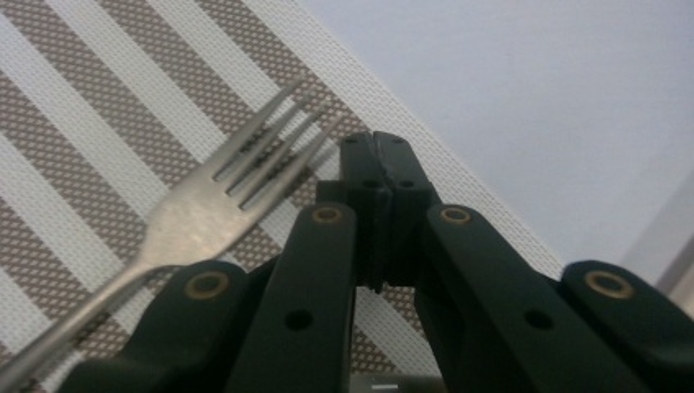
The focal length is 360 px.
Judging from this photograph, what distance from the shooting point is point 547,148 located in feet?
0.392

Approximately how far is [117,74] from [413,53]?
0.315 ft

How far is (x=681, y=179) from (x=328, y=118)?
0.403 ft

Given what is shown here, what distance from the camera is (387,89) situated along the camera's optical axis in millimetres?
118

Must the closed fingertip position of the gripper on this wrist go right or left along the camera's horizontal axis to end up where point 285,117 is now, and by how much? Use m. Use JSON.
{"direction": "left", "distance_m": 0.024}

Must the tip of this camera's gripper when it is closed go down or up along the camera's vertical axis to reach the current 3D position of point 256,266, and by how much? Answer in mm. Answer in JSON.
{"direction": "down", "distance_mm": 25}

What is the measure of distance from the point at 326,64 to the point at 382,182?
0.054 meters

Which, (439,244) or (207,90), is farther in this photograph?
(207,90)

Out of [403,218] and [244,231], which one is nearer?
[403,218]

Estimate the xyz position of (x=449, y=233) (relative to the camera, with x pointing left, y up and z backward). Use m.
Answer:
(-0.021, -0.008, -0.074)

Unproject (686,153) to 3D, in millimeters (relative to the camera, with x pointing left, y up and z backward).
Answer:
(-119, 15, -123)

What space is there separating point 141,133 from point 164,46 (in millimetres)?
30

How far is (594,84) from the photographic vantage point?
0.125 m

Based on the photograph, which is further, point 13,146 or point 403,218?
point 13,146

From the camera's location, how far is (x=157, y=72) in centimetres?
11.2

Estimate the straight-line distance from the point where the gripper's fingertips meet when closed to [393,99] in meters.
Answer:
0.031

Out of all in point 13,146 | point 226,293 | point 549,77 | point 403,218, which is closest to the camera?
point 226,293

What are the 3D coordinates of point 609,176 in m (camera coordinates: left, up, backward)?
(-0.089, 0.007, -0.120)

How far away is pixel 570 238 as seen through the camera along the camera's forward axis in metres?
0.115

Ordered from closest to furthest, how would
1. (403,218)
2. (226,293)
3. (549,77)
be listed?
(226,293), (403,218), (549,77)

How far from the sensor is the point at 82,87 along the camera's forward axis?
109mm

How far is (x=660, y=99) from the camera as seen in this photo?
0.126 meters

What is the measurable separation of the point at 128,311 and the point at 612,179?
158 mm

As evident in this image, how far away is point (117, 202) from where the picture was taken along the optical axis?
10.4 cm

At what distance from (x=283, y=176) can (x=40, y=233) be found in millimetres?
71

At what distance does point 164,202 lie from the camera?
0.105 metres

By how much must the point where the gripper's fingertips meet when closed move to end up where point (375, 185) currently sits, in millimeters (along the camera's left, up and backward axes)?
(-2, -2, 23)
